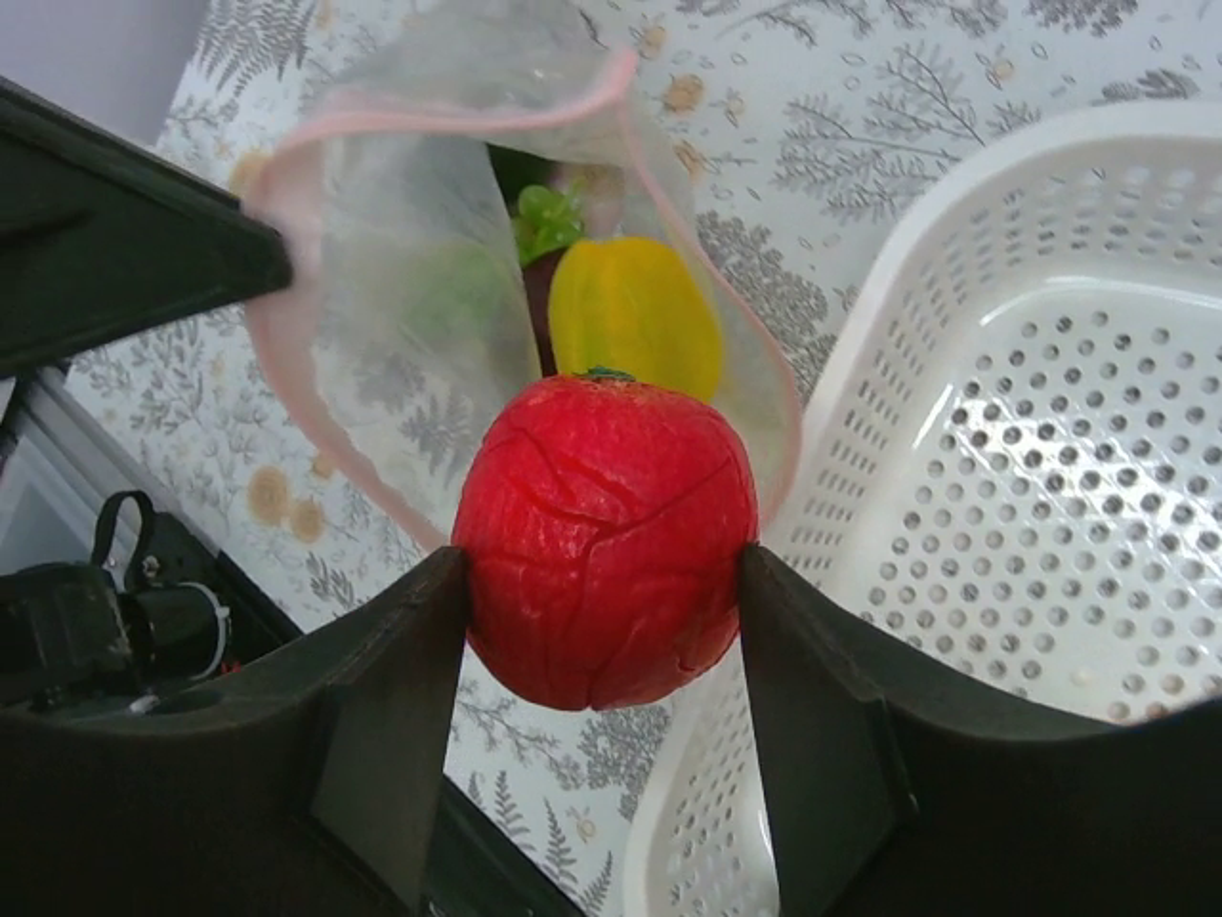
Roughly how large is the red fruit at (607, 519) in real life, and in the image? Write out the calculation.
True size ≈ 6.3 cm
Edge pixels: (567, 710), (636, 383)
Apparent size = √((636 − 567)² + (710 − 383)²) = 334 px
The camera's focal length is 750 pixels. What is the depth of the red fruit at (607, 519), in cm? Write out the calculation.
Distance from the camera = focal length × true size ÷ apparent size = 750 × 6.3 ÷ 334 = 14.1 cm
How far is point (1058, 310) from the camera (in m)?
0.30
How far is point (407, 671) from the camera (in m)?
0.10
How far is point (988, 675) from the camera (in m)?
0.30
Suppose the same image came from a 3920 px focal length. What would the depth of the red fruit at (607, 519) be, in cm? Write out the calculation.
Distance from the camera = focal length × true size ÷ apparent size = 3920 × 6.3 ÷ 334 = 73.9 cm
